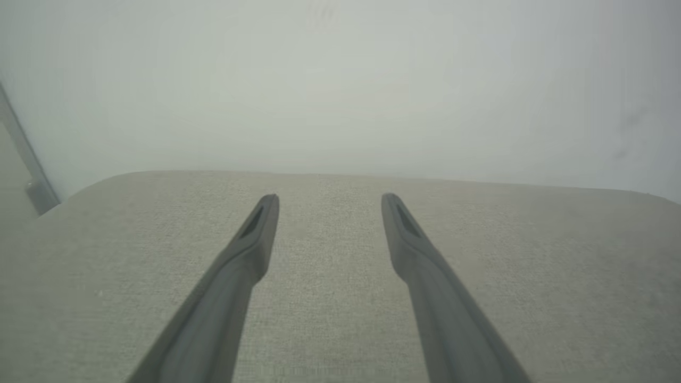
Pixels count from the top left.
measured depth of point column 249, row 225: 8.7 cm
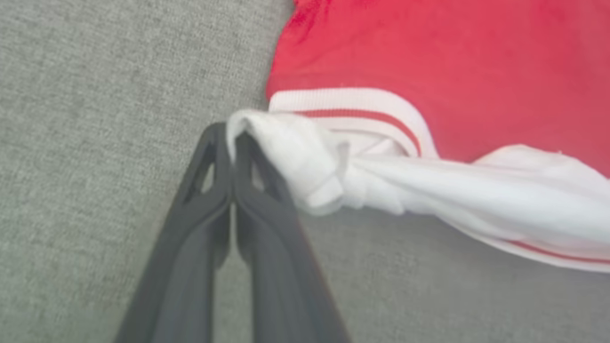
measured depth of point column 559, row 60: 23.6 cm
